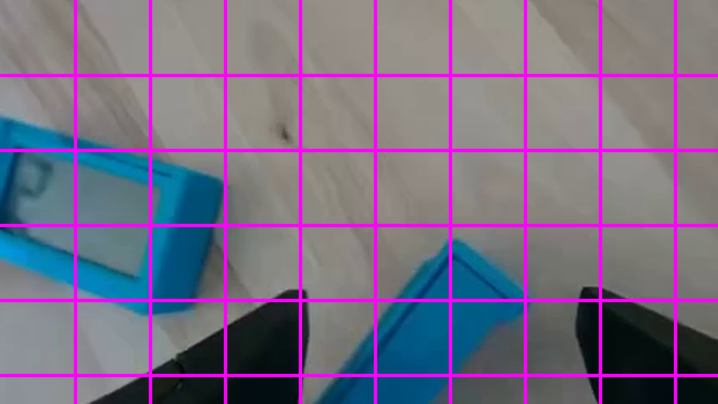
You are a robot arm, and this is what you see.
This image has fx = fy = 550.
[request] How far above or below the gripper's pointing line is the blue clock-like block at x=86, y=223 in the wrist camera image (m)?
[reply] up: 0.008 m
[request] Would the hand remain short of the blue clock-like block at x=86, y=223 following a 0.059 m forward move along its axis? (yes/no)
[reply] no
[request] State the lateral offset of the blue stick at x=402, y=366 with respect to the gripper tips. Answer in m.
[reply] left: 0.010 m
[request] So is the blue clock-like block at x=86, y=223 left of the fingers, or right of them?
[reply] left
